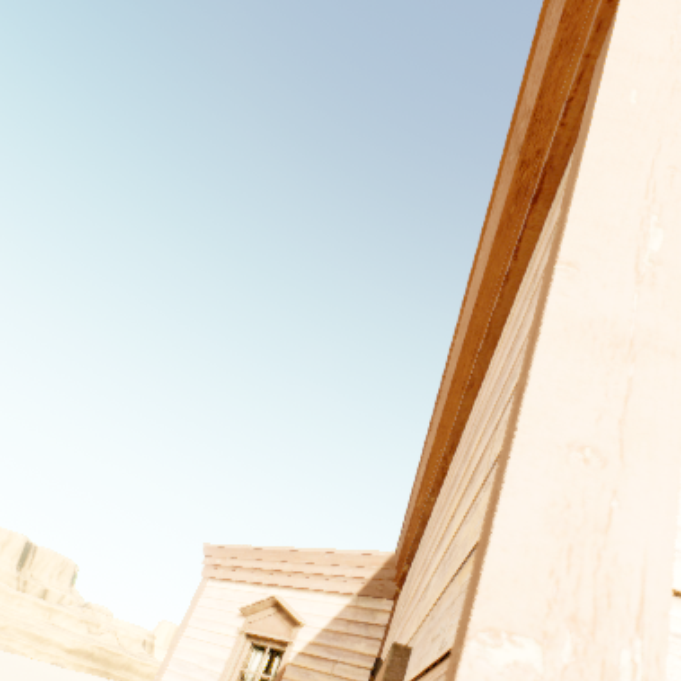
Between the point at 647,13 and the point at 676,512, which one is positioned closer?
the point at 676,512

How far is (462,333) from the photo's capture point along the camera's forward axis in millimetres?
2804

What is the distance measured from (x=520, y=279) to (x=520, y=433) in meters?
1.40

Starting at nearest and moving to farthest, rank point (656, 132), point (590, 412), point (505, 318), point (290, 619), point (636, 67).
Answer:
1. point (590, 412)
2. point (656, 132)
3. point (636, 67)
4. point (505, 318)
5. point (290, 619)

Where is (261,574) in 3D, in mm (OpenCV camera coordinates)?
(-1136, 3490, 8369)

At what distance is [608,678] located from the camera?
448 mm

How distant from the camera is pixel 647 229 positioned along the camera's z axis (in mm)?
770

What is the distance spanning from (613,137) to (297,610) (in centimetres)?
767

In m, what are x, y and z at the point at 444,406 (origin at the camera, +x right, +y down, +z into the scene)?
(0.62, 0.40, 3.30)

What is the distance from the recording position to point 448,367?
3210mm

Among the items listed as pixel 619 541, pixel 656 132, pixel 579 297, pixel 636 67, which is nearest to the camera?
pixel 619 541

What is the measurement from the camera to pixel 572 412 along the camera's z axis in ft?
1.98

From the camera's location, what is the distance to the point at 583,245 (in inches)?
29.6

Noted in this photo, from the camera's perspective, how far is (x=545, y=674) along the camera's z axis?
1.48 feet

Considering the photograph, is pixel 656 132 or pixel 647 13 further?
pixel 647 13

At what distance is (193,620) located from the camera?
8.94m

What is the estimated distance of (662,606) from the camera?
481 mm

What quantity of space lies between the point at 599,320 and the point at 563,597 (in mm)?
342

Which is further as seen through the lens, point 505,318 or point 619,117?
point 505,318

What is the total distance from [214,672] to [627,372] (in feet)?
28.6

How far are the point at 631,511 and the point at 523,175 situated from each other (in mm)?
1487

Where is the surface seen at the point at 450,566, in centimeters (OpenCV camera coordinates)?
(25, 51, 121)

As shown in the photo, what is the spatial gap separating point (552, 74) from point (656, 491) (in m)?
1.36
